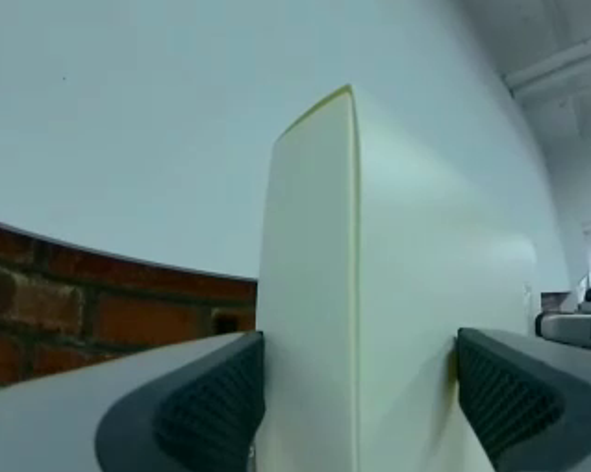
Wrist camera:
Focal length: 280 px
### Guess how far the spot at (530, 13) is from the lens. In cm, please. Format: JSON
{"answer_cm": 105.2}

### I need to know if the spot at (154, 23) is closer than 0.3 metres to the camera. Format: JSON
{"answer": true}

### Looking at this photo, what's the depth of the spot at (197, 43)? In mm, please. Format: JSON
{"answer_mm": 215}

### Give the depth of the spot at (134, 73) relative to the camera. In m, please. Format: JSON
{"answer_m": 0.185}

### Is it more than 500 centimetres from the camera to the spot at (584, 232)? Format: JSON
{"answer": false}

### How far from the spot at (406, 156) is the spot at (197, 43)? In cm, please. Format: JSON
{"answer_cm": 22.7}

